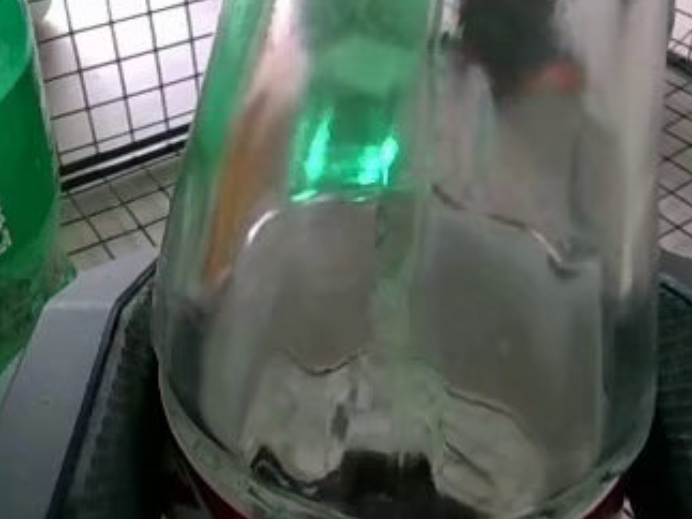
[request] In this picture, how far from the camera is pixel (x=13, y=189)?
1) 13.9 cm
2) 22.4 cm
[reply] 1
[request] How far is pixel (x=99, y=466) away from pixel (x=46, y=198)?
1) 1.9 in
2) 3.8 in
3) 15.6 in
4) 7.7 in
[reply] 2
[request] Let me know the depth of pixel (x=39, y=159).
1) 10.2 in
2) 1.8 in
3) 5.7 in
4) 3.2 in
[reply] 3
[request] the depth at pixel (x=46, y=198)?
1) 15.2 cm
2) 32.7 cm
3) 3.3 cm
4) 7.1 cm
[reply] 1
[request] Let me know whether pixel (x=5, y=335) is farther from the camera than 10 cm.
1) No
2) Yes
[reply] 2
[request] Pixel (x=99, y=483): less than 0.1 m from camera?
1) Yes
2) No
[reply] 1
